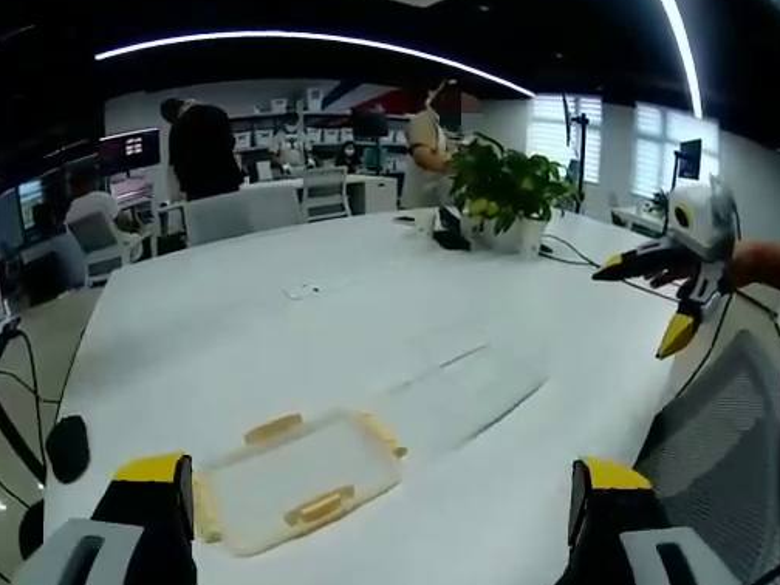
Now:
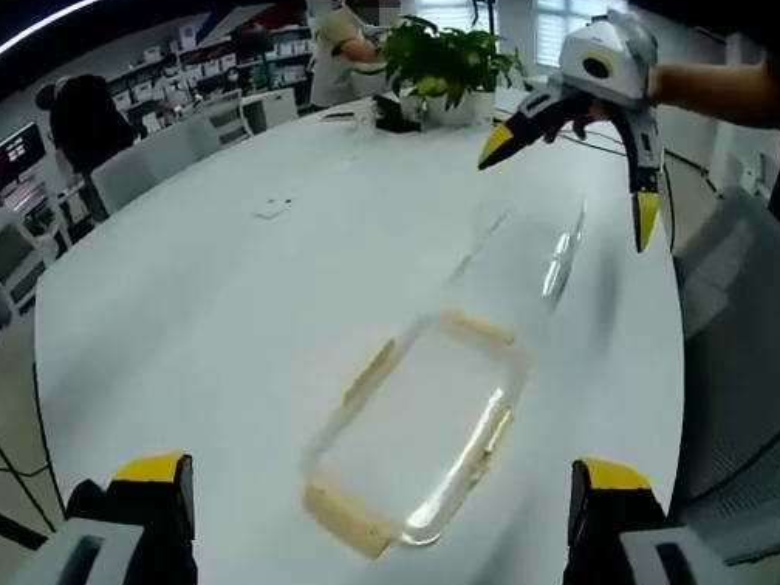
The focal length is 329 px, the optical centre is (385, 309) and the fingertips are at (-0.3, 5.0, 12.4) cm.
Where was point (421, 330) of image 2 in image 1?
[335, 420]
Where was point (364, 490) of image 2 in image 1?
[227, 503]
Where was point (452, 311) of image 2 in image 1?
[364, 415]
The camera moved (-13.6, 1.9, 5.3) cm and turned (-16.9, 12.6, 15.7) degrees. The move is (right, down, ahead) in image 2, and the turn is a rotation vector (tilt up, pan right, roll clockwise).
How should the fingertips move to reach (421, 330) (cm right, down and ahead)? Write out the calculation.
Same point in image 1: (335, 420)
Lens distortion: small
With the camera's turn undone = (335, 420) rotated by (16.9, -12.6, -15.7) degrees = (282, 342)
Parallax in x = 282 − 421 = -139 px
Pixels from centre = 282 − 385 = -103 px
Depth = (focal length × move right − pixels from centre × move ahead) ÷ parallax = (329 × (-13.6) − (-103) × 5.3) ÷ (-139) = (-4474.4 − (-545.9)) ÷ (-139) = -3928.5 ÷ (-139) = 28.3 cm
Right of the camera = (x − centre x) × depth ÷ focal length = (421 − 385) × 28.3 ÷ 329 = 3.1 cm
Down from the camera = (y − centre y) × depth ÷ focal length = (330 − 309) × 28.3 ÷ 329 = 1.8 cm
Offset = (right, down, depth) − fingertips = (3.1, 1.8, 28.3) − (-0.3, 5.0, 12.4) = (3.4, -3.2, 15.9) cm
Between the fingers? no
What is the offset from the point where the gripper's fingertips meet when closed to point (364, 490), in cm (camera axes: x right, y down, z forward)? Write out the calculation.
Same point in image 1: (227, 503)
Lens distortion: too large to triangulate
Depth by eye ≈ 19.4 cm
Right of the camera ≈ -1.4 cm
Down from the camera ≈ 12.0 cm
Offset = (right, down, depth) − fingertips = (-1.4, 12.0, 19.4) − (-0.3, 5.0, 12.4) = (-1.1, 7.0, 7.0) cm
Between the fingers? no
